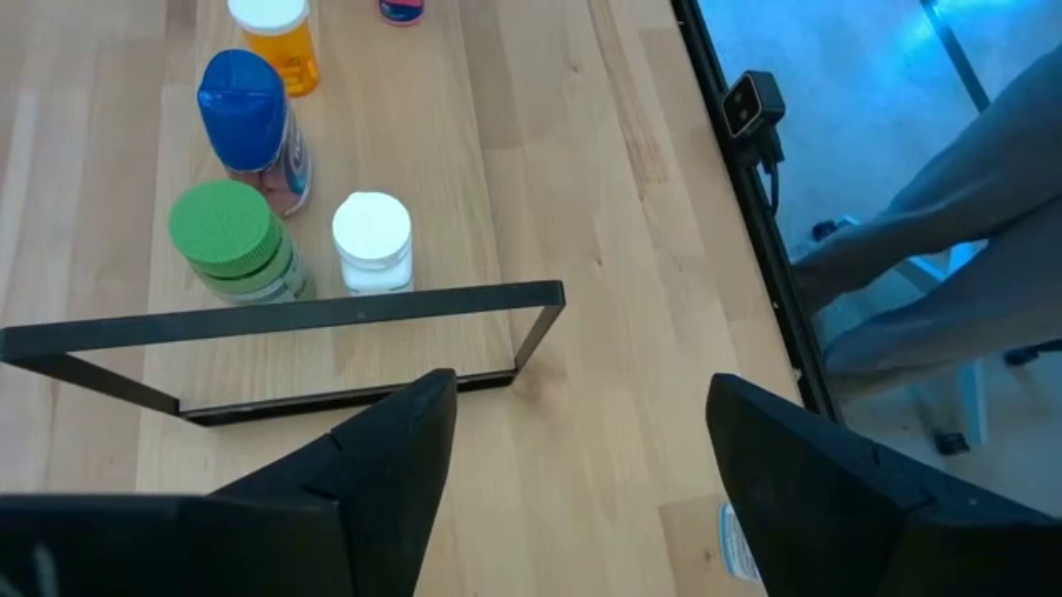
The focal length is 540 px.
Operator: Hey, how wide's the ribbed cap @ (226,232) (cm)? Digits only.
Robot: 4.3
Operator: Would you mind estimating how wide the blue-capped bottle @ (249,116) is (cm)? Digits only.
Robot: 4.5
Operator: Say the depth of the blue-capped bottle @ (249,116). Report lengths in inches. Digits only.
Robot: 11.0
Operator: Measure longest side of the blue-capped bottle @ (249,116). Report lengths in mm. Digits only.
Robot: 96
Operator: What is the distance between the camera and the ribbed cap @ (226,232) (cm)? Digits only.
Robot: 24.9
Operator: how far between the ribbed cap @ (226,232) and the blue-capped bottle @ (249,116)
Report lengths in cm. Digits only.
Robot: 7.2
